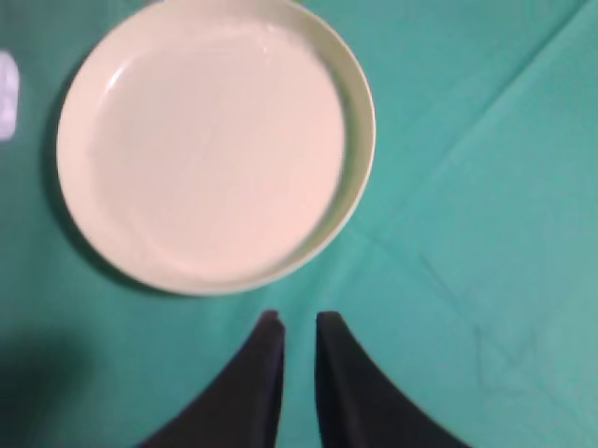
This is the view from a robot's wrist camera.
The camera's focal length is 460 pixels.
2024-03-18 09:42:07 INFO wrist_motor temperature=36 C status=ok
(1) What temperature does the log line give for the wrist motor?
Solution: 36 C
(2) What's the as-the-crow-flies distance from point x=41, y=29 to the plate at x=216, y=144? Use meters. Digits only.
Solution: 0.159
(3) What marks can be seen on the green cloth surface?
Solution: It has faint creases or fold lines running across it.
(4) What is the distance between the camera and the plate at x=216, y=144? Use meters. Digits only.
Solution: 0.305
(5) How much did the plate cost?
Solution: Can't tell from the photo
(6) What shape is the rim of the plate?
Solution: Round
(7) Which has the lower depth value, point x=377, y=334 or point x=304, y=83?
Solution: point x=377, y=334
